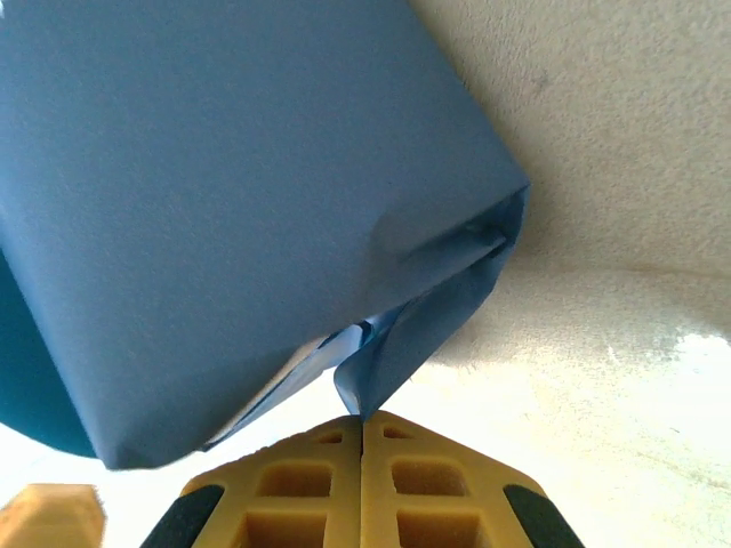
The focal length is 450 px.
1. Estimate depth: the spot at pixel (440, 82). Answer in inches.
3.2 in
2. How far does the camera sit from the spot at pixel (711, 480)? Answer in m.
0.083 m
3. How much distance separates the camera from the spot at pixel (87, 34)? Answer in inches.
2.4 in
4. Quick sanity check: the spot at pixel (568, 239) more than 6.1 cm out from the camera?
yes
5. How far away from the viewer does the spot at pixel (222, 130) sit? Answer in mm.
63 mm
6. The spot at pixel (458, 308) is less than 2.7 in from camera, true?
no
